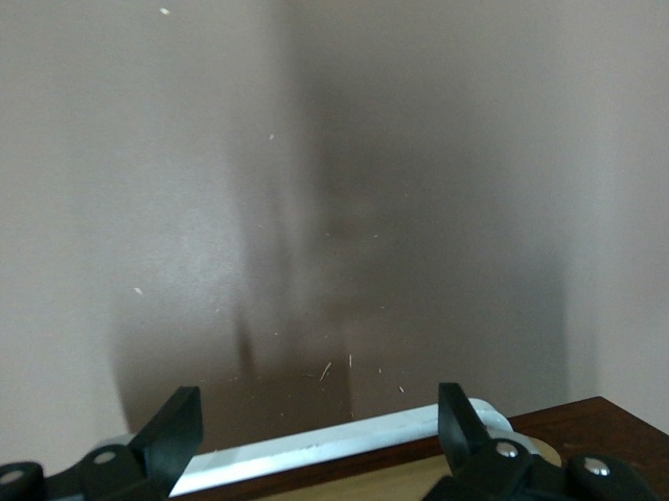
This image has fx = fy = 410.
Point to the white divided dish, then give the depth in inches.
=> This photo doesn't show any white divided dish.
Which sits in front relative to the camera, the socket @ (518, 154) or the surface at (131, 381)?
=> This photo doesn't show any socket.
Camera distance of the white U-shaped bar handle @ (335, 443) (inches)?
=> 6.5 inches
